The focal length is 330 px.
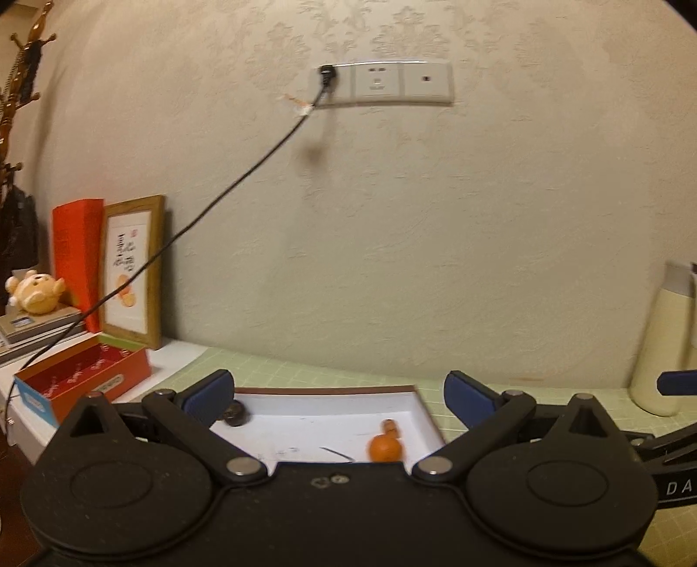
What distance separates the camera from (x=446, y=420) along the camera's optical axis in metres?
0.44

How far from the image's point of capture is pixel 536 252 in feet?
1.58

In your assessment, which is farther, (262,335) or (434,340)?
(262,335)

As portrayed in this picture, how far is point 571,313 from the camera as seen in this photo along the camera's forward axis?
0.48 metres

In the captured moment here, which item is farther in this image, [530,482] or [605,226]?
[605,226]

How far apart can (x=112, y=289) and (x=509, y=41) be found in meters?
1.04

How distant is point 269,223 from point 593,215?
60.5 centimetres

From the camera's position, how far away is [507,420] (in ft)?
0.25

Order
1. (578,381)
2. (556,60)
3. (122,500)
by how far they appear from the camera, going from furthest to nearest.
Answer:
(578,381), (556,60), (122,500)

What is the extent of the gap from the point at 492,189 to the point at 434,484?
529 millimetres

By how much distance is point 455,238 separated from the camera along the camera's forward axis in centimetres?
51.7

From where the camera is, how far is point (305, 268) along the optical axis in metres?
0.60

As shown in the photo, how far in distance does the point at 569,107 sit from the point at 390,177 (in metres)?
0.37

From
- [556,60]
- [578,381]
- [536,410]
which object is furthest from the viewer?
[578,381]

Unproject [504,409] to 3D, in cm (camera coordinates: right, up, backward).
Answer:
(4.8, -3.4, -8.3)

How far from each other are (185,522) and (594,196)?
0.64 meters

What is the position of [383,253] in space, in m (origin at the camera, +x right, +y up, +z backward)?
(0.071, 0.071, -0.557)

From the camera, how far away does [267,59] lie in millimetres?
525

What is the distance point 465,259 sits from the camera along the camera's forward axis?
519 mm

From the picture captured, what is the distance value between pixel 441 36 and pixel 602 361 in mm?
685

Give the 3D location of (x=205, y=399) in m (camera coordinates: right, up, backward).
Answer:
(-0.052, -0.040, -0.112)

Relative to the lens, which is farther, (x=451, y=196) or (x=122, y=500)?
(x=451, y=196)

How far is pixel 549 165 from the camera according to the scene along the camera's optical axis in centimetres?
44.0
